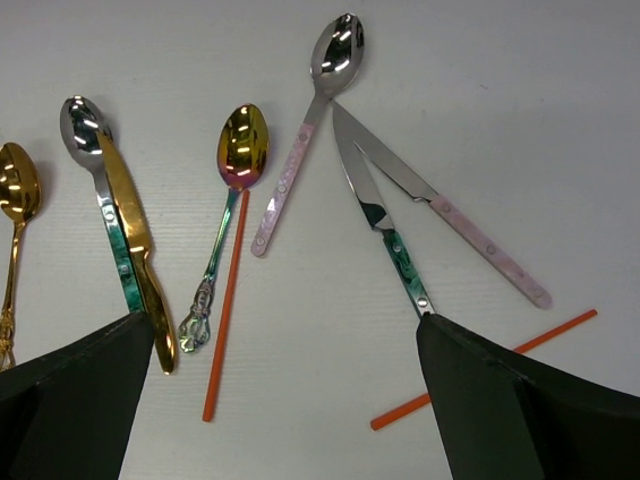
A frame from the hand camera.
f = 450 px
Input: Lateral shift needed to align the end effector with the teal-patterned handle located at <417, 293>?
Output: Right: 0.102 m
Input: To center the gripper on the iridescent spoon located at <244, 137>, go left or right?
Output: Left
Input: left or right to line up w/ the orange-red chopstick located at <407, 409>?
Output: Right
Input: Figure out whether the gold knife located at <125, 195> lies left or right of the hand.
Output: Left
